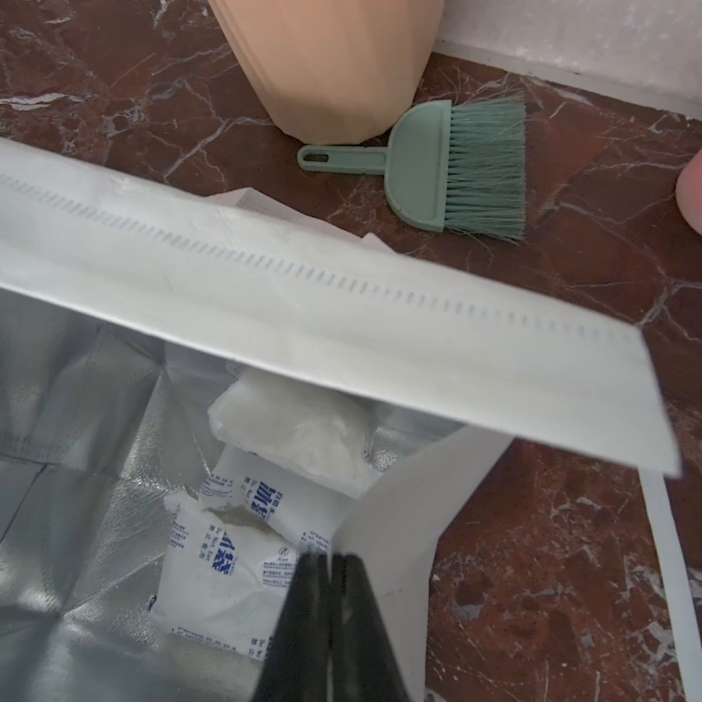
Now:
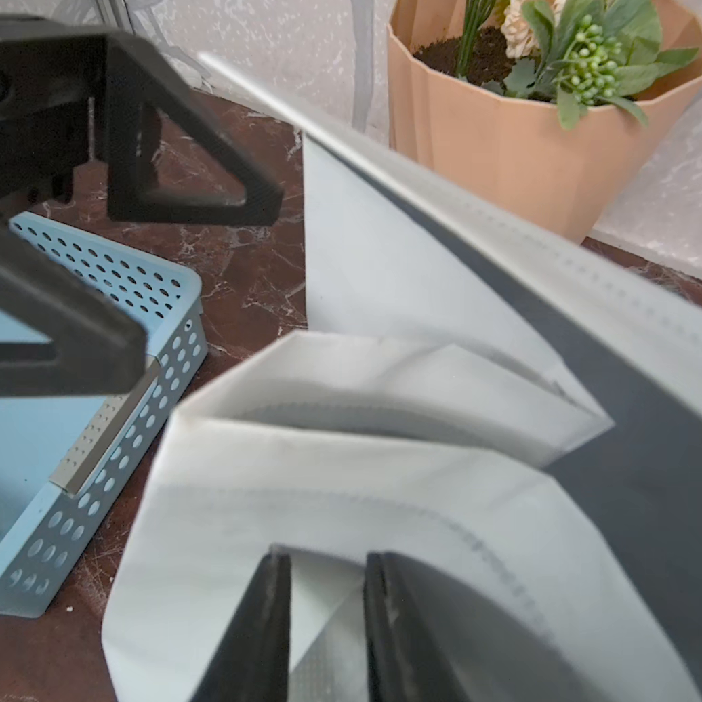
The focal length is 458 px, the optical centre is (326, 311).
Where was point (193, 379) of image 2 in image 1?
hidden
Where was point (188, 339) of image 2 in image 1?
hidden
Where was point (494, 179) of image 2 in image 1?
[286, 28]
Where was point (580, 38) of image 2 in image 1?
out of view
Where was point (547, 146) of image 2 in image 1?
out of view
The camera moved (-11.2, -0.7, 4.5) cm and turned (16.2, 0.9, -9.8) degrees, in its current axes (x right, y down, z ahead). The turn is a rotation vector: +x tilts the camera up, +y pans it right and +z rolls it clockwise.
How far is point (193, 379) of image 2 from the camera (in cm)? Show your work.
In image 1: hidden, so can't triangulate
Depth by eye ≈ 36.1 cm
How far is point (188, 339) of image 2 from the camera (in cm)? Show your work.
In image 1: hidden, so can't triangulate
Depth by eye ≈ 32.6 cm
